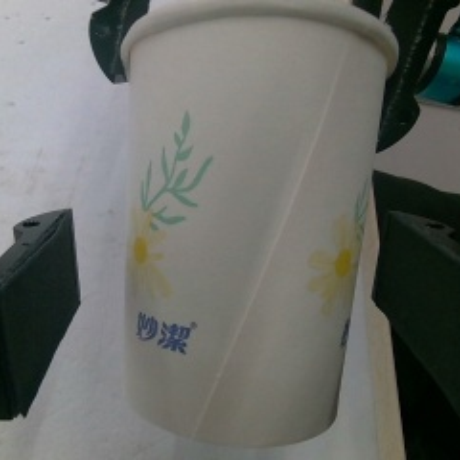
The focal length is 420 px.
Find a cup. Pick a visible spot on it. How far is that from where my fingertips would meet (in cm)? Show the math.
Where the fingertips would meet: pixel (228, 252), depth ~ 11.2 cm
Cup: pixel (244, 238), depth ~ 7.3 cm
Forward = object depth - fingertip depth = 7.3 - 11.2 = -3.9 cm
Right of the fingertips ~ -0.1 cm
Down from the fingertips ~ -0.5 cm
Distance = sqrt(forward**2 + right**2 + down**2) = sqrt((-3.9)**2 + (-0.1)**2 + (-0.5)**2) = 3.9 cm
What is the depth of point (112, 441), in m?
0.151
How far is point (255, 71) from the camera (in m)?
0.070
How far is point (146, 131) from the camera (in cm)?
8.1
